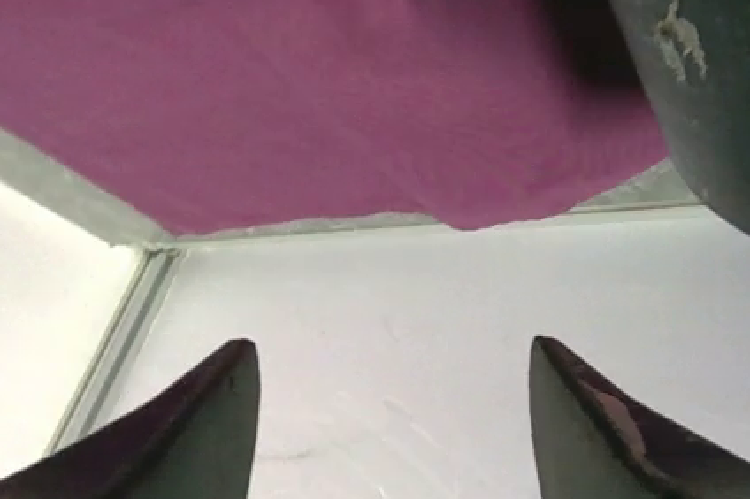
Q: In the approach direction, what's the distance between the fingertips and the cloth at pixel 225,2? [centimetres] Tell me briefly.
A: About 20.5 cm along the axis.
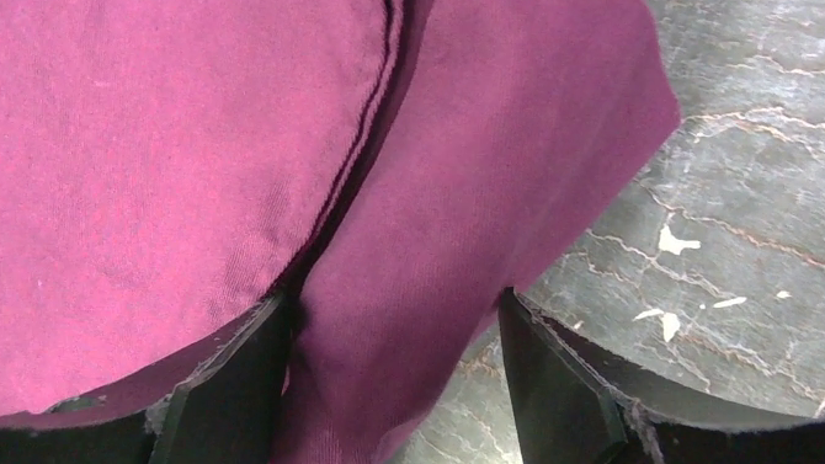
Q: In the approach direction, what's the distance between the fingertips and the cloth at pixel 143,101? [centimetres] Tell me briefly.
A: About 6.0 cm along the axis.
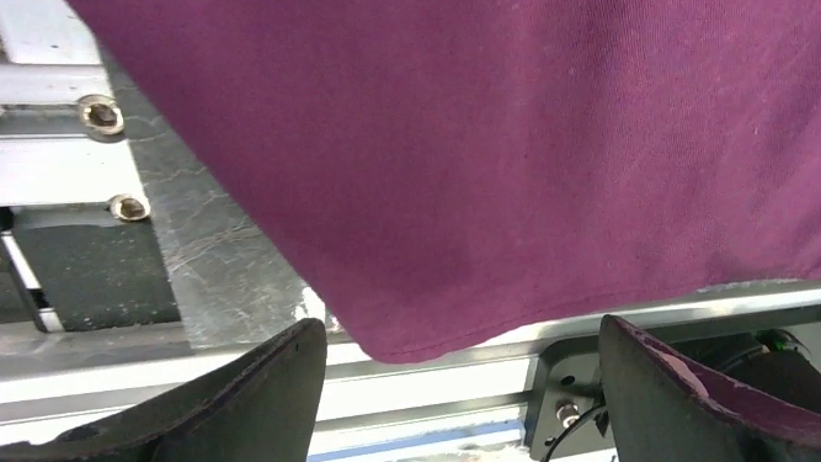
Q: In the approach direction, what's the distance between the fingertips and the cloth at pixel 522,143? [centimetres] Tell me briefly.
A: About 4.6 cm along the axis.
